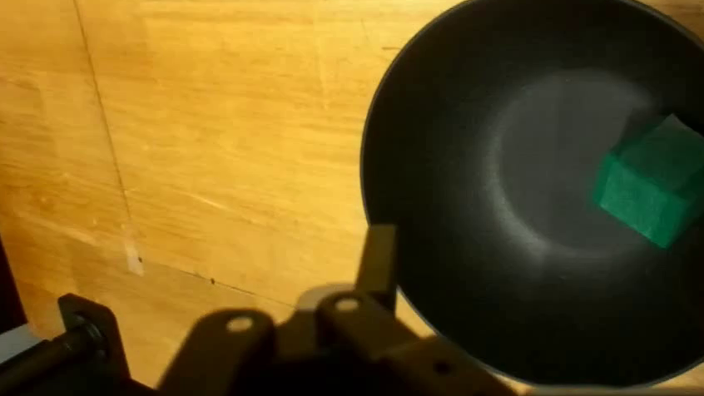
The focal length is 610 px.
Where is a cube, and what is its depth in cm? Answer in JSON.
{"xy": [662, 181], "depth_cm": 22.2}
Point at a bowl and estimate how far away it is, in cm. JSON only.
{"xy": [440, 141], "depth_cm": 30.1}
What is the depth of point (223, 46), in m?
0.389
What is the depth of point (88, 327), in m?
0.589
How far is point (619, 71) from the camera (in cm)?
26.5
